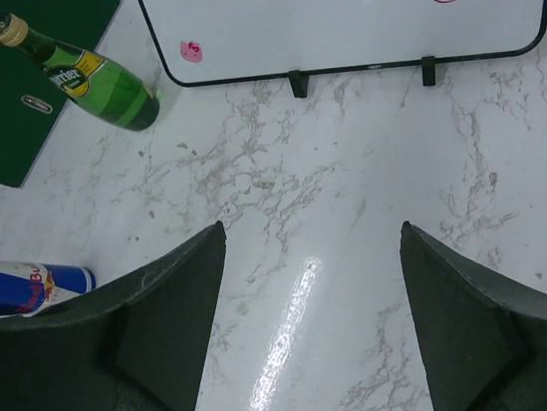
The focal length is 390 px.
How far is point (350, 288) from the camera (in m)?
0.39
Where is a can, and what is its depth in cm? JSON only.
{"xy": [32, 286], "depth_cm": 38.6}
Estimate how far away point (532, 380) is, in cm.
6.2
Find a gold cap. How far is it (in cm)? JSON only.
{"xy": [16, 30], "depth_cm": 35.0}
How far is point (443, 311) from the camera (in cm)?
10.0
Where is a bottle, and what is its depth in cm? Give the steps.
Position in the image: (96, 84)
Endpoints: (64, 92), (85, 50)
Size in pixels = sqrt((85 - 64)^2 + (92 - 50)^2) = 47 px
Real size ≈ 5.0 cm
Distance = focal length * real size / size in pixels = 390 * 5.0 / 47 = 41.5 cm
